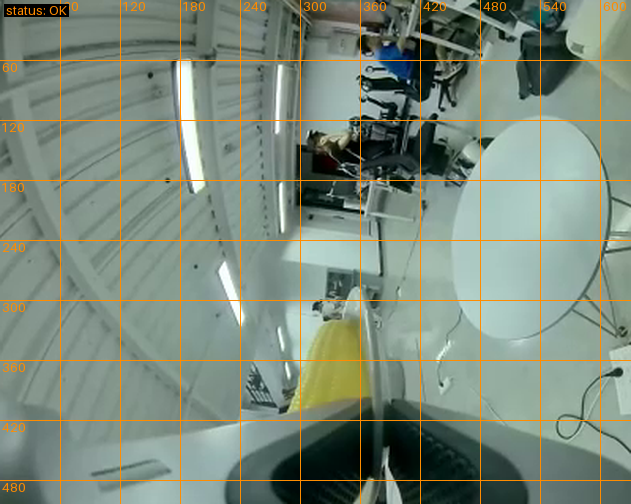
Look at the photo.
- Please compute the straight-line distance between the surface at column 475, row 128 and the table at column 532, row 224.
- About 6.2ft
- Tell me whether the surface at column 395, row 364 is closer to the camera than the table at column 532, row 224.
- No
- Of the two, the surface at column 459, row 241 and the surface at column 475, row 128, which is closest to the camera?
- The surface at column 459, row 241
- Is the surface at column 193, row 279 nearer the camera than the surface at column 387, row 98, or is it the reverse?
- The surface at column 193, row 279
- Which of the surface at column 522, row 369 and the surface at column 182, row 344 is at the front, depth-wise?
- The surface at column 522, row 369
